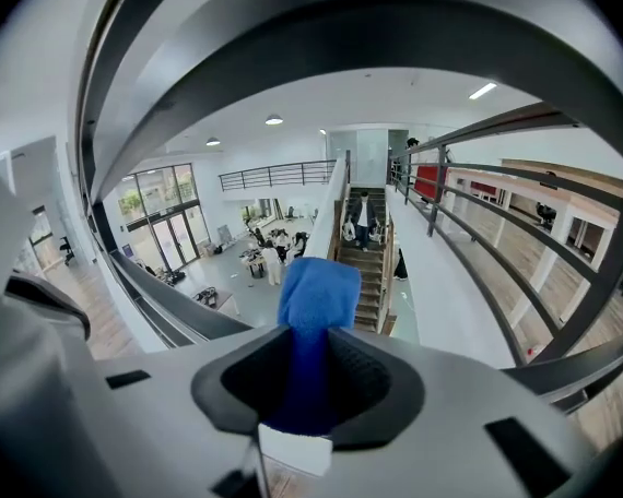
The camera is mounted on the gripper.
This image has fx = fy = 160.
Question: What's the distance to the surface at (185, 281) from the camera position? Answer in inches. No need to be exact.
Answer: 217 in.

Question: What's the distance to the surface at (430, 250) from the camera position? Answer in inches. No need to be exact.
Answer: 50 in.

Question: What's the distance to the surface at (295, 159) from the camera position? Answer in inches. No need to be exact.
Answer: 241 in.

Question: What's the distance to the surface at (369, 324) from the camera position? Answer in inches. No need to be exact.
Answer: 136 in.

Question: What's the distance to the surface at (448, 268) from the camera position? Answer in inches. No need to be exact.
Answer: 39 in.

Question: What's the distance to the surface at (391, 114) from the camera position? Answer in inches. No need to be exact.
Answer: 157 in.

